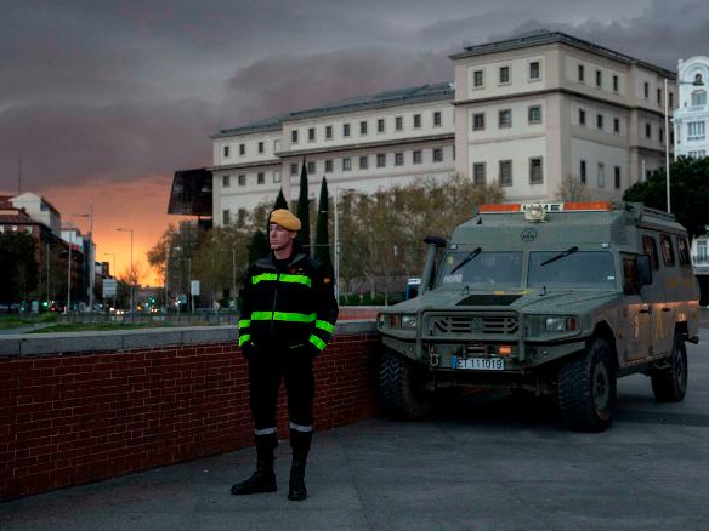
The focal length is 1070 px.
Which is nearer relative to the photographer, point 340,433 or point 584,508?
point 584,508

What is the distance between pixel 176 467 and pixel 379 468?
1.73 m

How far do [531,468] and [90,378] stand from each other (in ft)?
12.4

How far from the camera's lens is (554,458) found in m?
9.71

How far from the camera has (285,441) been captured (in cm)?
1067

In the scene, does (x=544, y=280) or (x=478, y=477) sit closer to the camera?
(x=478, y=477)

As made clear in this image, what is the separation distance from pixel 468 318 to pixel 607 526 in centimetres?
443

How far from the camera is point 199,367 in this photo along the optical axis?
954cm

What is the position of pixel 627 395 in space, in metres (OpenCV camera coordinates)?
(4.10, 1.96, 15.97)

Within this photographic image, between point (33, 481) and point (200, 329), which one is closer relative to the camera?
point (33, 481)

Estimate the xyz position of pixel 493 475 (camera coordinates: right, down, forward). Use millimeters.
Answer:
(1150, 1743, 8809)

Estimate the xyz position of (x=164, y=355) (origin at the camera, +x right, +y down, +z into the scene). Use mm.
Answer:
(-1616, 770, 9109)

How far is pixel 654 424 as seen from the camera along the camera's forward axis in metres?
12.3

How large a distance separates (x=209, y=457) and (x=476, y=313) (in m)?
3.20

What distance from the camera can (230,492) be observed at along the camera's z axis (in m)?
7.96

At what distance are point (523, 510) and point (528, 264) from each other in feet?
18.4

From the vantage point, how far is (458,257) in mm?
13088

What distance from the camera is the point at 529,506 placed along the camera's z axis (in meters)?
7.56

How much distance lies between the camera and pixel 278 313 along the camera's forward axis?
7793 mm

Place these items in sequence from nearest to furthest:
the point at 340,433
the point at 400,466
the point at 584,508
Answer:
the point at 584,508 → the point at 400,466 → the point at 340,433

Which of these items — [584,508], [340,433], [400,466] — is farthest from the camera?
[340,433]

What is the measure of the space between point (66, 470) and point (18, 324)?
65886mm

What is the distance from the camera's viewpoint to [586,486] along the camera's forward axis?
328 inches
